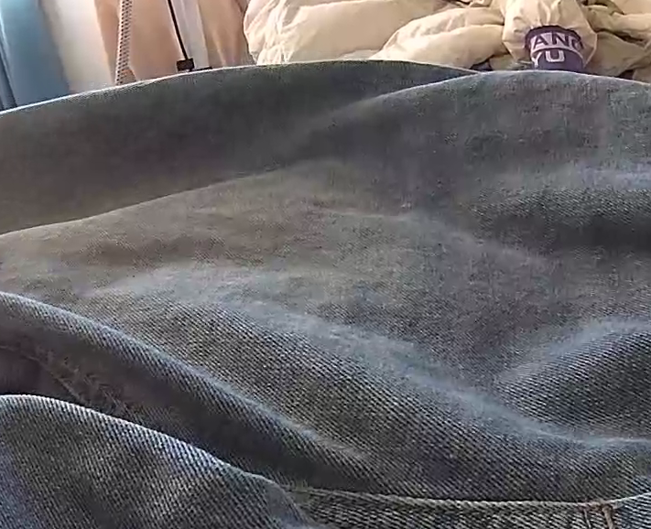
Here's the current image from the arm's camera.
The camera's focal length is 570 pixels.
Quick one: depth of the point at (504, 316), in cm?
17.0 cm
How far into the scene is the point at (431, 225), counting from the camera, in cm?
21.0 cm
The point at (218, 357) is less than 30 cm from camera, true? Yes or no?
Yes
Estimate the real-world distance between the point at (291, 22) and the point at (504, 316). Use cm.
80.5 cm
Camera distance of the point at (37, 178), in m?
0.237 m
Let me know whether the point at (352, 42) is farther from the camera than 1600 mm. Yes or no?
No
